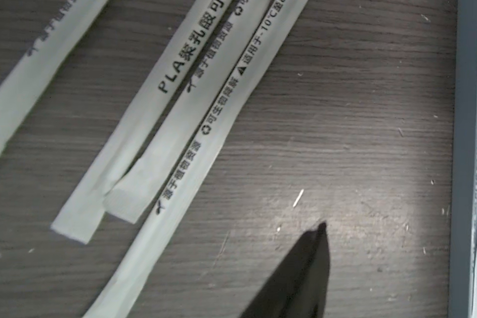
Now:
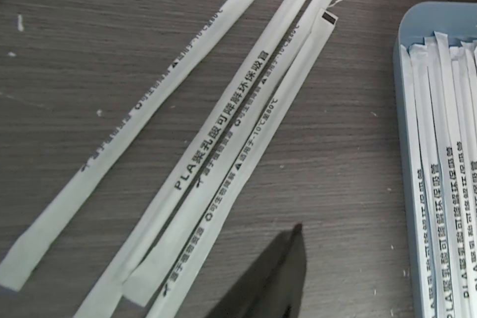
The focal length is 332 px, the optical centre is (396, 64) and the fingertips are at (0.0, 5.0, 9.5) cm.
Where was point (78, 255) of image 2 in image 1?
[46, 157]
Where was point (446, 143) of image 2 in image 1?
out of view
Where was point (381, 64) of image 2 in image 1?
out of view
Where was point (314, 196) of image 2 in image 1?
[340, 115]
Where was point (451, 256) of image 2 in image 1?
out of view
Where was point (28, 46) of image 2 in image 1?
out of view
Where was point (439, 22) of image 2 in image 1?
out of view
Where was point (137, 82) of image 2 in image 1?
out of view
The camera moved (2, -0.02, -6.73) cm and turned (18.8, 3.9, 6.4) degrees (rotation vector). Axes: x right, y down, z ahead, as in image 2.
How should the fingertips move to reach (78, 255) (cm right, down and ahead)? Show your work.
In image 1: (46, 157)
Lens distortion: small
Corrected for the turn = (46, 157) rotated by (-18.8, -3.9, -6.4) degrees = (-63, 364)
Parallax in x = -63 − 78 = -141 px
Pixels from centre = -63 − 396 = -459 px
Depth = (focal length × move right − pixels from centre × move ahead) / parallax = (332 × 2 − (-459) × (-6.73)) / (-141) = (664 − 3089.07) / (-141) = -2425.07 / (-141) = 17.2 cm
Right of the camera ≈ -16.5 cm
Down from the camera ≈ 9.3 cm
Offset = (right, down, depth) − fingertips = (-16.5, 9.3, 17.2) − (0.0, 5.0, 9.5) = (-16.5, 4.3, 7.7) cm
Would closing now pinch that exact spot? no
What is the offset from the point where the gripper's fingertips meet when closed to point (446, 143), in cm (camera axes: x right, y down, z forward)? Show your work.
In image 1: out of view, so can't triangulate
Depth ≈ 24.0 cm
Right of the camera ≈ 3.6 cm
Down from the camera ≈ 5.3 cm
Offset = (right, down, depth) − fingertips = (3.6, 5.3, 24.0) − (0.0, 5.0, 9.5) = (3.6, 0.3, 14.5) cm
Would closing now pinch that exact spot? no
